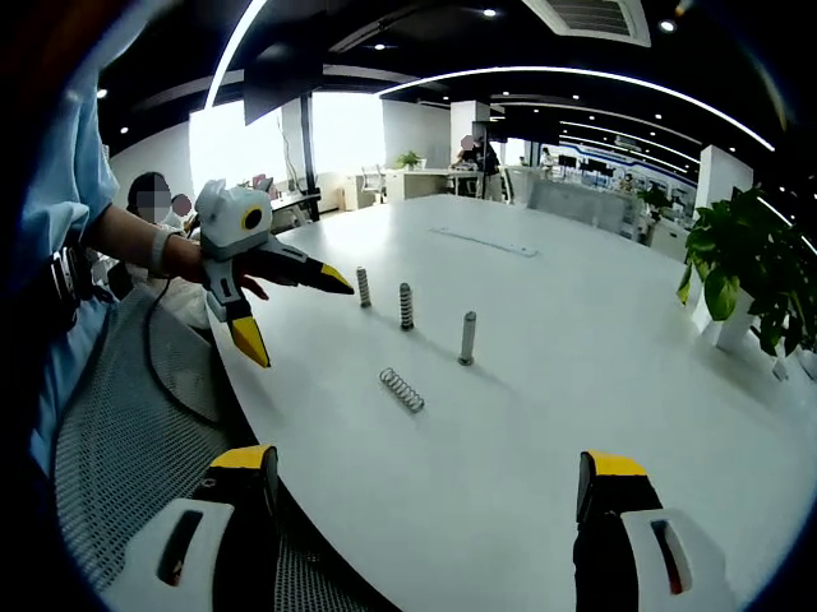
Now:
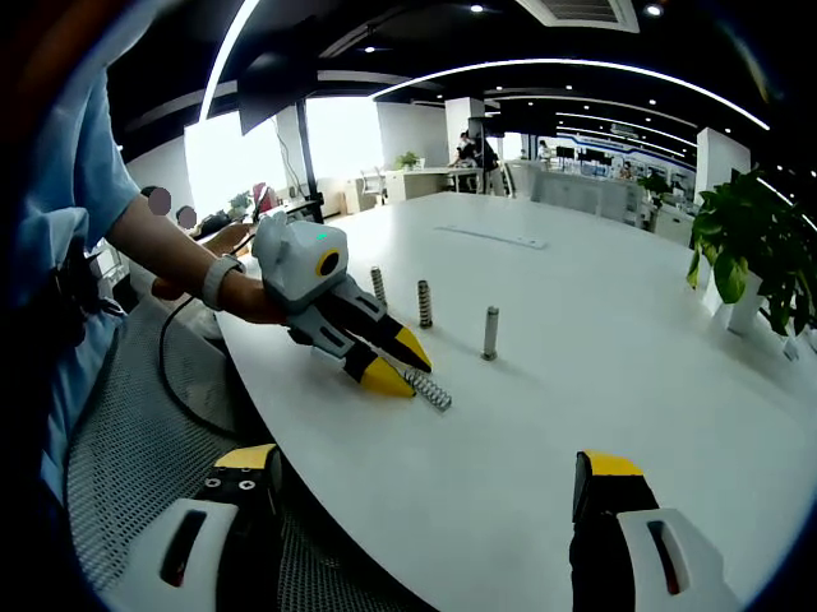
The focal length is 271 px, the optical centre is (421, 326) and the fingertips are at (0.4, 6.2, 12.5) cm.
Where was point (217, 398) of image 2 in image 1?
[202, 388]
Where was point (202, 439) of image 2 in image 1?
[185, 426]
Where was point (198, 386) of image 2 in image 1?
[184, 375]
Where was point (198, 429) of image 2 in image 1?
[182, 416]
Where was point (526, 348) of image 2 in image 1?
[507, 355]
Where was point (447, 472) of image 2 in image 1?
[418, 474]
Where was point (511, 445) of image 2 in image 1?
[483, 451]
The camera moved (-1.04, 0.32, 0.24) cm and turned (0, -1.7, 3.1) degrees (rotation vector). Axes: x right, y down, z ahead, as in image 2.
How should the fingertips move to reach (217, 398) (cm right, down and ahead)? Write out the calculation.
Same point in image 1: (202, 388)
Lens distortion: too large to triangulate
Estimated depth ≈ 23.5 cm
Right of the camera ≈ -23.0 cm
Down from the camera ≈ 8.1 cm
Offset = (right, down, depth) - fingertips = (-23.0, 8.1, 23.5) - (0.4, 6.2, 12.5) = (-23.4, 1.9, 11.0) cm
Between the fingers? no
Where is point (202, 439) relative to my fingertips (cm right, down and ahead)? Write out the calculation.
Same point in image 1: (185, 426)
Lens distortion: too large to triangulate
Estimated depth ≈ 16.1 cm
Right of the camera ≈ -18.8 cm
Down from the camera ≈ 9.7 cm
Offset = (right, down, depth) - fingertips = (-18.8, 9.7, 16.1) - (0.4, 6.2, 12.5) = (-19.2, 3.5, 3.6) cm
Between the fingers? no
